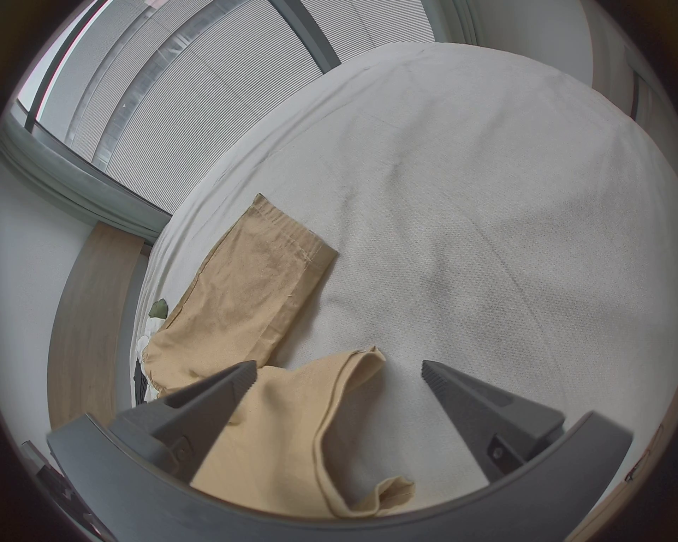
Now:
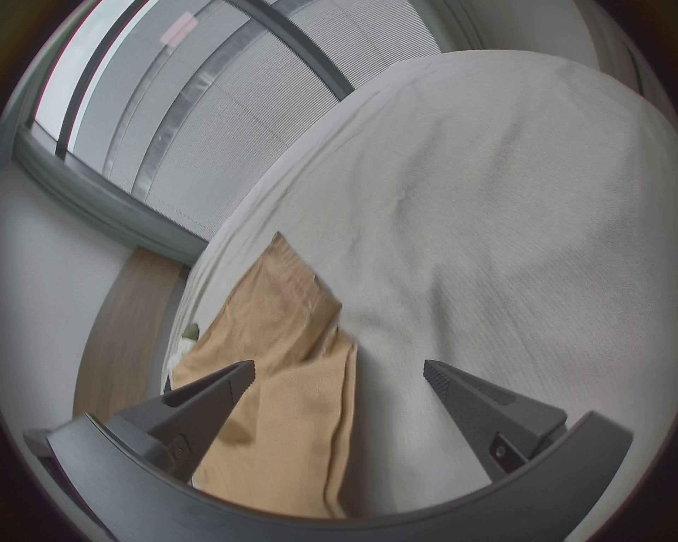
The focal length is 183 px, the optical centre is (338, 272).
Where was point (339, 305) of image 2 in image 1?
[336, 253]
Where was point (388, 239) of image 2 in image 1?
[384, 196]
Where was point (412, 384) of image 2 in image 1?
[418, 319]
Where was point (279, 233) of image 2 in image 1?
[260, 195]
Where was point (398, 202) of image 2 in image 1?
[391, 166]
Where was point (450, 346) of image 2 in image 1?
[449, 283]
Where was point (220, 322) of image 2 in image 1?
[193, 292]
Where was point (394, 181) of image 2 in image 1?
[387, 148]
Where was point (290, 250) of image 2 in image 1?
[275, 210]
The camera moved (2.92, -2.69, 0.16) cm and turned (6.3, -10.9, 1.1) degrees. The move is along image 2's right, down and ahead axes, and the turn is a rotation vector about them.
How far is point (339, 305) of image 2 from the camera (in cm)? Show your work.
Match in image 1: (336, 253)
Lens distortion: small
With the camera's turn undone = (336, 253) rotated by (-6.3, 10.9, -1.1) degrees = (371, 273)
Parallax in x = 371 − 339 = 32 px
Pixels from centre = 371 − 338 = 33 px
Depth = (focal length × move right − pixels from centre × move ahead) ÷ parallax = (183 × 2.92 − 33 × 0.16) ÷ 32 = (534.36 − 5.28) ÷ 32 = 529.08 ÷ 32 = 16.5 cm
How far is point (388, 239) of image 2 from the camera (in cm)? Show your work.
Match in image 1: (384, 196)
Lens distortion: small
With the camera's turn undone = (384, 196) rotated by (-6.3, 10.9, -1.1) degrees = (419, 213)
Parallax in x = 419 − 388 = 31 px
Pixels from centre = 419 − 338 = 81 px
Depth = (focal length × move right − pixels from centre × move ahead) ÷ parallax = (183 × 2.92 − 81 × 0.16) ÷ 31 = (534.36 − 12.96) ÷ 31 = 521.4 ÷ 31 = 16.8 cm
